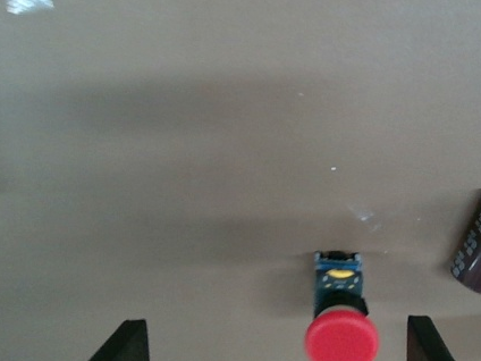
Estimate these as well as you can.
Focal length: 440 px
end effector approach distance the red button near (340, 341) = 5.9 cm
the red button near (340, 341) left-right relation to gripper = right
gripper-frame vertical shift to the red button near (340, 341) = 3.6 cm down
